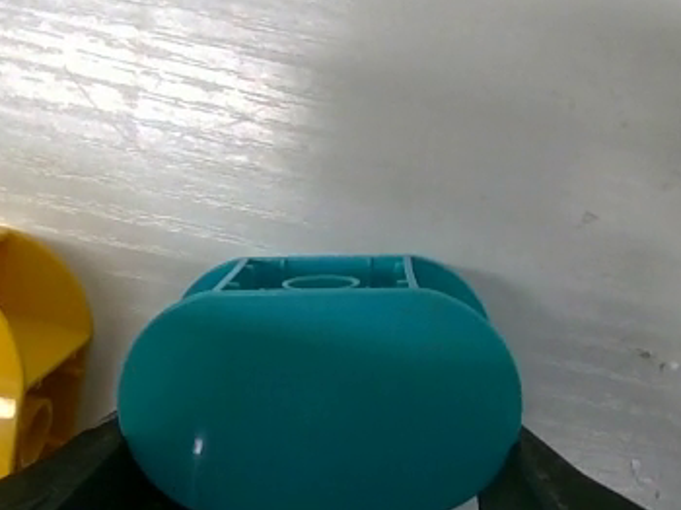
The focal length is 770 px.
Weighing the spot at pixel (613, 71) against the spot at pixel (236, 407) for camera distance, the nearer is the spot at pixel (236, 407).
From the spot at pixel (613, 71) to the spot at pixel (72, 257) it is 4.1 inches.
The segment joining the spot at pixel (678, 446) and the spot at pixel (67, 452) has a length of 4.5 inches.
